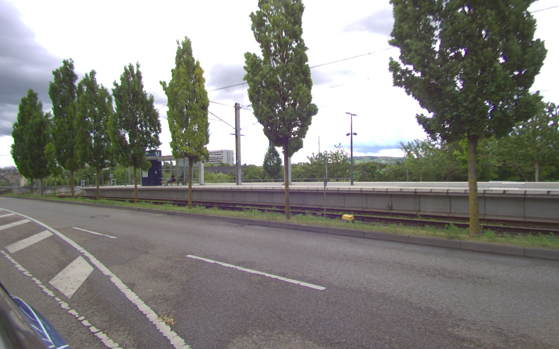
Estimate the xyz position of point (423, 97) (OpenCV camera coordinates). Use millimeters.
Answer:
(3628, -1884, 7542)

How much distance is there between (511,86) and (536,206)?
6834mm

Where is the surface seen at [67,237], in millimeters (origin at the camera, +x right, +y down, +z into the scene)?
(-5568, 1609, 7705)

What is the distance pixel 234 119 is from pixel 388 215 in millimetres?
14731

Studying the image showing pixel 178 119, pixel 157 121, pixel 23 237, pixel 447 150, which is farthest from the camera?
pixel 447 150

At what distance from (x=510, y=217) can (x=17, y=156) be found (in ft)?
152

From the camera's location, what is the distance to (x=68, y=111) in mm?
23827

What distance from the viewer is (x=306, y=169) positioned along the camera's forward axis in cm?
3668

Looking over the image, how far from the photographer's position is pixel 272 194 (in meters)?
18.4

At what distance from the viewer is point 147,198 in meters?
28.3

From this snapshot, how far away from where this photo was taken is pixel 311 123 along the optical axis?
35.1 feet

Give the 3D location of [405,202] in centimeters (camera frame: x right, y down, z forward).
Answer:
(571, 125, 1363)

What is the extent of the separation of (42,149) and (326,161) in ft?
97.4

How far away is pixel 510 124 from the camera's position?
22.9 ft

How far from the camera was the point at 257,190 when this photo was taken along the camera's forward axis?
60.1ft

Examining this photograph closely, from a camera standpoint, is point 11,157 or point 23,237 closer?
point 23,237

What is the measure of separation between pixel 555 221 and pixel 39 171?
132 ft

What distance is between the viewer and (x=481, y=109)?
647 cm

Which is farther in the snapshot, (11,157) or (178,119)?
(11,157)

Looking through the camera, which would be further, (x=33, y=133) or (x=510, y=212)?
(x=33, y=133)

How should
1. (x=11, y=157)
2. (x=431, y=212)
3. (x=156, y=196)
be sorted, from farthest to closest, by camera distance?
1. (x=11, y=157)
2. (x=156, y=196)
3. (x=431, y=212)

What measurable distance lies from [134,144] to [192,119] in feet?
17.5

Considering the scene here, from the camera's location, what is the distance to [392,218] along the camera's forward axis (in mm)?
11120
